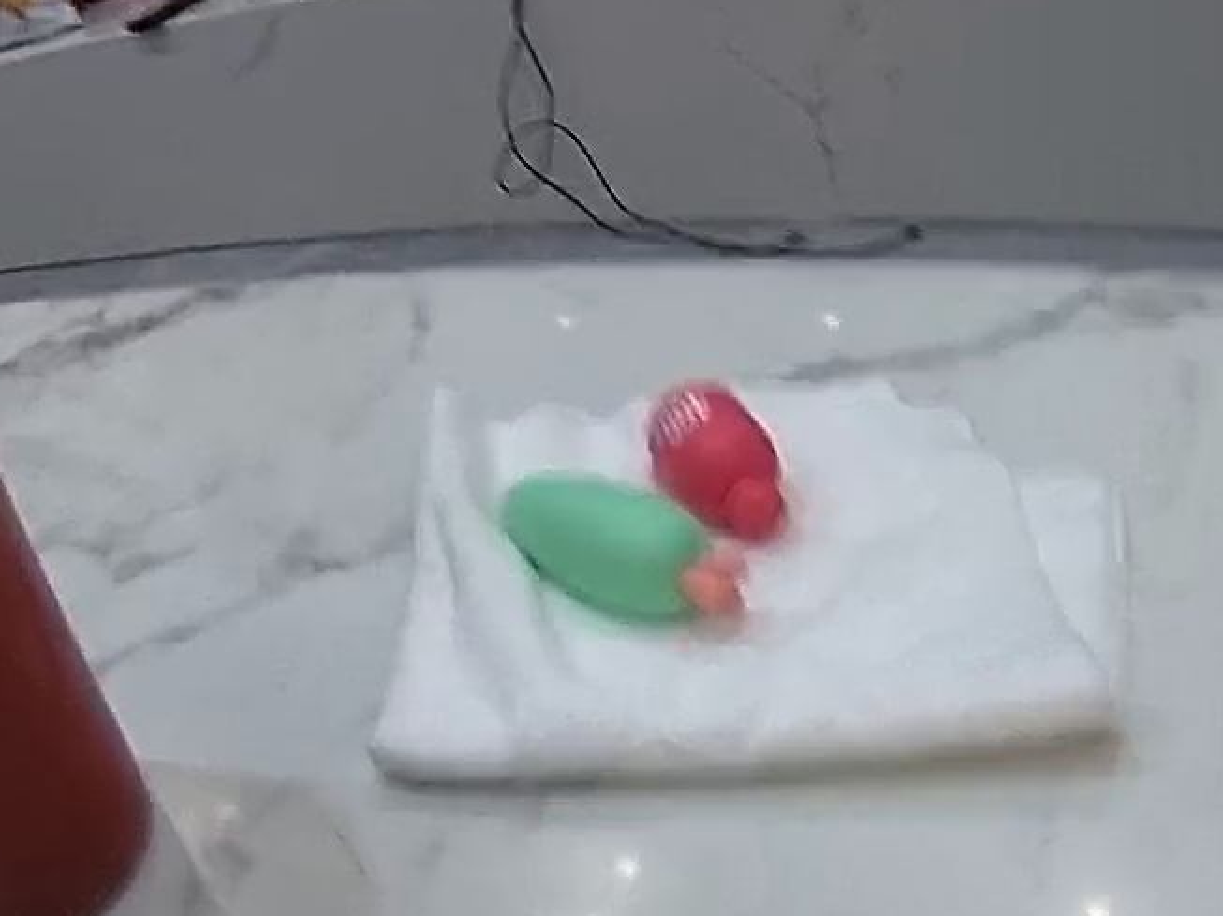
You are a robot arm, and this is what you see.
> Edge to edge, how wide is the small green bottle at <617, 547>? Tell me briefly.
Maybe 29 millimeters.
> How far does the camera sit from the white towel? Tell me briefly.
299 millimeters or so.
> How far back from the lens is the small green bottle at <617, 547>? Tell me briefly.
I'd say 303 millimeters.
